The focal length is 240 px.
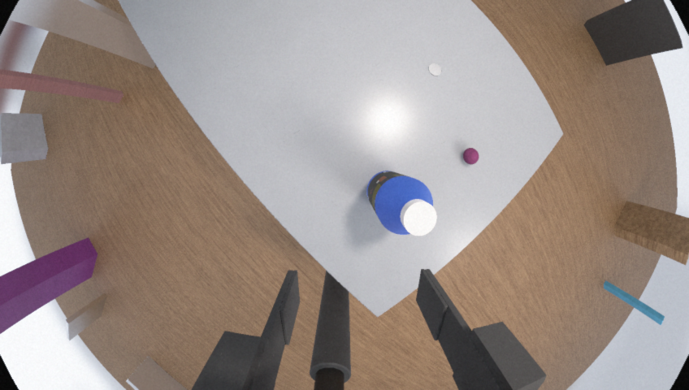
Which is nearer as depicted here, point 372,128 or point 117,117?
point 372,128

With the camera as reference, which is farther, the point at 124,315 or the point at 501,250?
the point at 124,315

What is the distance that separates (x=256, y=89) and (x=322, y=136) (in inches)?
5.33

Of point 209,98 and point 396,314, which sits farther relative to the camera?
point 396,314

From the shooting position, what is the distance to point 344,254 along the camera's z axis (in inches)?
14.82

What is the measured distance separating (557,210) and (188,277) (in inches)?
88.74

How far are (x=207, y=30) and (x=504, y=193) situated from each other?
2.058ft

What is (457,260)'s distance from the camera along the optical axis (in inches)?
42.41

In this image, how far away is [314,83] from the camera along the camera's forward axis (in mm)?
334

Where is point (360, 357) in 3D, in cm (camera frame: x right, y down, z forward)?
(9.5, 96.9, 118.0)

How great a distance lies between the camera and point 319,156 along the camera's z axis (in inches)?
13.85

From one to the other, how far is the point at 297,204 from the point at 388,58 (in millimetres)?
273

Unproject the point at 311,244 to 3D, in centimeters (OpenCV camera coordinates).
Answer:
(-5.3, 8.0, 37.4)

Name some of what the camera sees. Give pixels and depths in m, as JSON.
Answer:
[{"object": "coin", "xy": [435, 69], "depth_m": 0.326}, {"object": "bottle", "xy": [397, 199], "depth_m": 0.219}, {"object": "ball", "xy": [470, 156], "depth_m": 0.326}]

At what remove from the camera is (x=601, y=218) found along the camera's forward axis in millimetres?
1049

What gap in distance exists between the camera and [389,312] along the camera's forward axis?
1.12 m

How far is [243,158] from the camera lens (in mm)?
352

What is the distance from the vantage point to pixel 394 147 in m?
0.35
